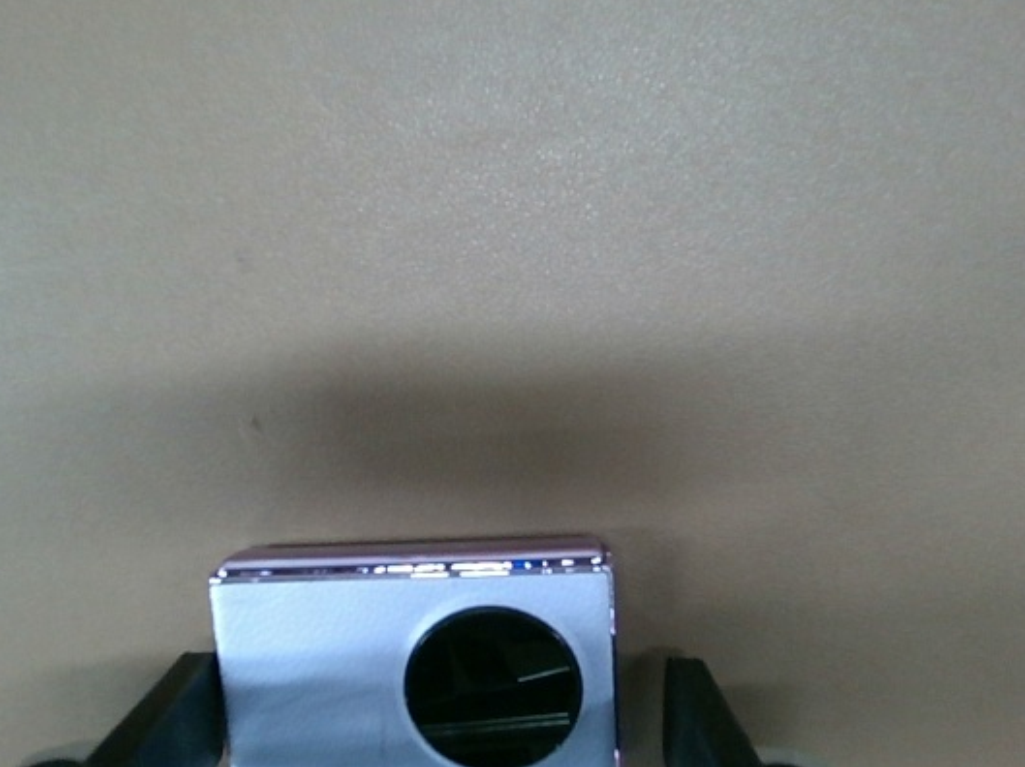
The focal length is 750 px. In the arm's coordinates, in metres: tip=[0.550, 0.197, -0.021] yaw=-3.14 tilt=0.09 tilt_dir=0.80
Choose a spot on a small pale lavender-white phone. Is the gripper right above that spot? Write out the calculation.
Small pale lavender-white phone: pixel (413, 680)
Where the gripper would land: (445, 673)
Gap right in the image ≈ -0.002 m
Gap up in the image ≈ 0.015 m
Image right, in the arm's axes = (cos(yaw), sin(yaw)) = (cos(-3.14), sin(-3.14)) = (-1.000, -0.002)
Image up, in the arm's axes = (-sin(yaw), cos(yaw)) = (0.002, -1.000)
Move = gap right × image right + gap up × image up = -0.002 × (-1.000, -0.002) + 0.015 × (0.002, -1.000) = (0.002, -0.015) m
Target = tip + move = (0.550, 0.197) + (0.002, -0.015) = (0.552, 0.182) m
Length of the move = √(0.002² + (-0.015)²) = 0.015 m
Lined up (within 0.02 m)? 0.015 < 0.02, so yes
